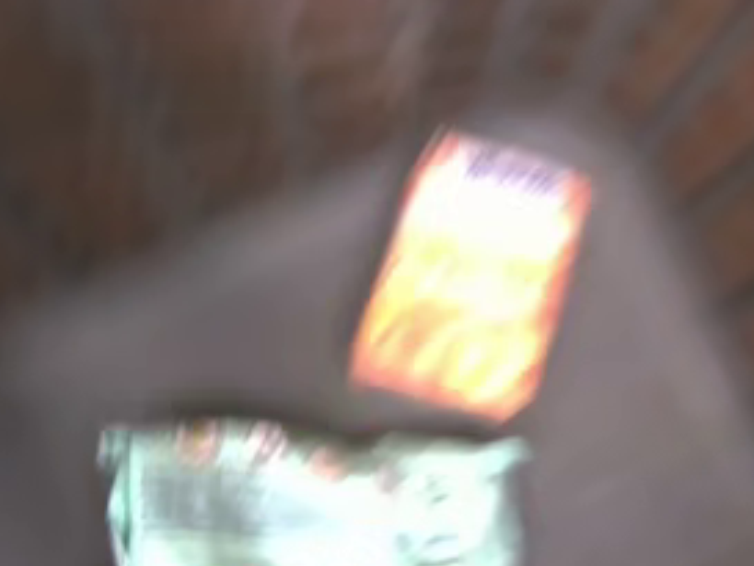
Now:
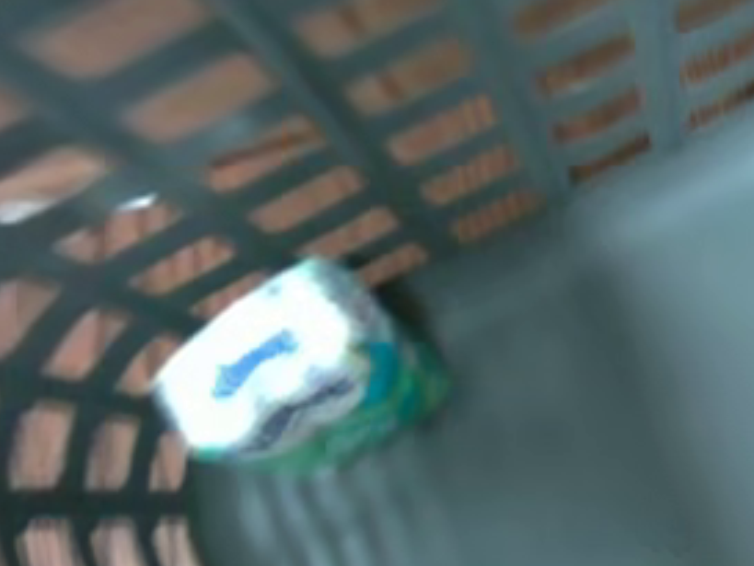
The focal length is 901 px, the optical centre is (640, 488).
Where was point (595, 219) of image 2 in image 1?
out of view
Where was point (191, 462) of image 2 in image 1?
out of view
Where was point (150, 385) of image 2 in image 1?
out of view
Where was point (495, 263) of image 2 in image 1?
out of view
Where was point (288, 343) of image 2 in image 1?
out of view
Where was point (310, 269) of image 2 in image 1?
out of view
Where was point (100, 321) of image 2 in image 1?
out of view
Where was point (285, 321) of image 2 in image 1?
out of view
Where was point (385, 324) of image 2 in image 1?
out of view
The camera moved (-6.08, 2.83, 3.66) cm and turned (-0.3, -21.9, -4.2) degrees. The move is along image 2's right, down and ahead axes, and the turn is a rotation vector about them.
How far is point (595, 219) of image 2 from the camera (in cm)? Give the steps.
In image 1: out of view, so can't triangulate
Depth by eye ≈ 27.7 cm
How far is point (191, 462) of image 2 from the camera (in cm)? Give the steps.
In image 1: out of view, so can't triangulate
Depth by eye ≈ 27.3 cm
